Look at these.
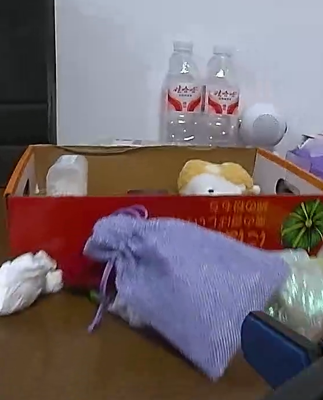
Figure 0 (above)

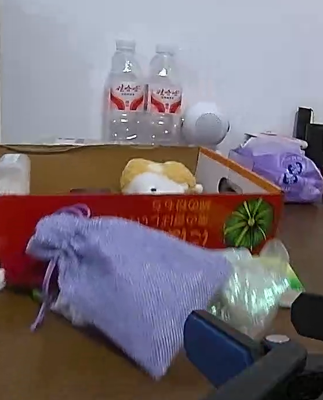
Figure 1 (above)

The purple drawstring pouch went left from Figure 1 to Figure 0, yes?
no
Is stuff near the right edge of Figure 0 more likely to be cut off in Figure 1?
no
